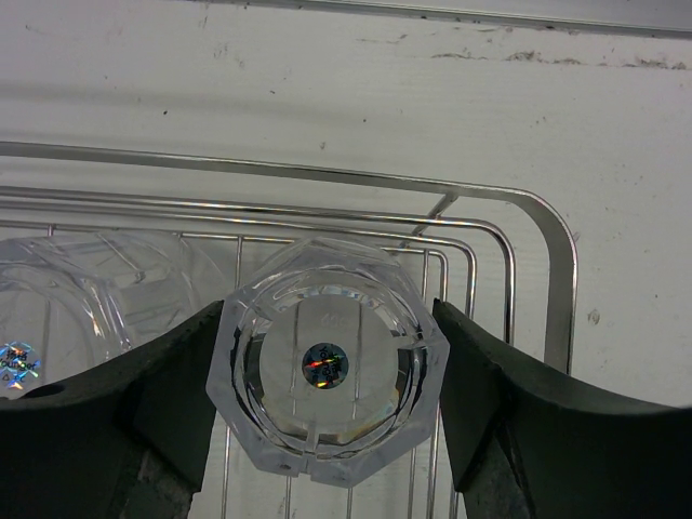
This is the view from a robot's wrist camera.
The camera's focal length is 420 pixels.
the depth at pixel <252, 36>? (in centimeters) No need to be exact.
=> 23 cm
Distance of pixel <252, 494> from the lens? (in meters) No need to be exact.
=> 0.23 m
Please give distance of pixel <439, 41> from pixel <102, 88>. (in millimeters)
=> 184 mm
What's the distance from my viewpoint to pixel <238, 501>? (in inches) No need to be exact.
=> 9 in
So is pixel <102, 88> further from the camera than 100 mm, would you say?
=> Yes
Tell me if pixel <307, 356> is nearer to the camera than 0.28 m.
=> Yes
